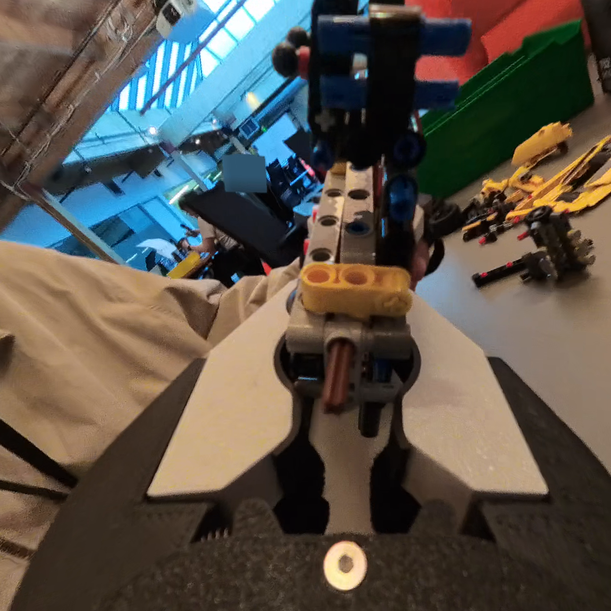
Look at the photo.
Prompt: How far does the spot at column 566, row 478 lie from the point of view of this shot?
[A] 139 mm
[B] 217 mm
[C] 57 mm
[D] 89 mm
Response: C

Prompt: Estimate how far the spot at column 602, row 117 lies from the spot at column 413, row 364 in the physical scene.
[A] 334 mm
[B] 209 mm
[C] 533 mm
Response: C

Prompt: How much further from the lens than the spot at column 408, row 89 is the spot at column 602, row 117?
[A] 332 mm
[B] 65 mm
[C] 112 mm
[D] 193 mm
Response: A

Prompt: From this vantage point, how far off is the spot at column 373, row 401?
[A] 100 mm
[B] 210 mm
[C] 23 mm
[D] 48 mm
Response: A

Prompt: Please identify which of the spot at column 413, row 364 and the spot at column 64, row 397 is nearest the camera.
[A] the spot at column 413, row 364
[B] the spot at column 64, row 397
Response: A

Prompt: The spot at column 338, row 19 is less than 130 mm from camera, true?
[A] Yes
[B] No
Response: A

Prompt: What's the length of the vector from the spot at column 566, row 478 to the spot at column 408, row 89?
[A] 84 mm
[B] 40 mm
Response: A

